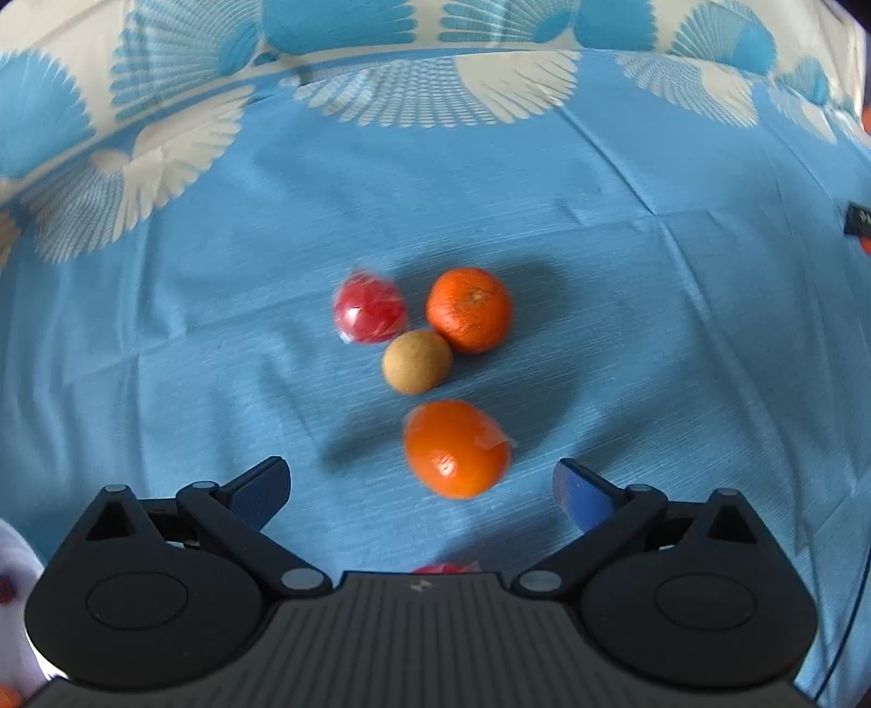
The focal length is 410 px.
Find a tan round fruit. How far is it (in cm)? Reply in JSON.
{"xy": [417, 362], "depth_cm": 15.9}
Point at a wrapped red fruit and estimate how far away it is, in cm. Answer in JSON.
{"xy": [369, 310], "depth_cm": 16.5}
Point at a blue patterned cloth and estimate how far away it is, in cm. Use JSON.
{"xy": [626, 272], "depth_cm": 19.5}
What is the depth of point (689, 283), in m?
0.19
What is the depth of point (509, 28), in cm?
28.7
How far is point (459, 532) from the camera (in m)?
0.15
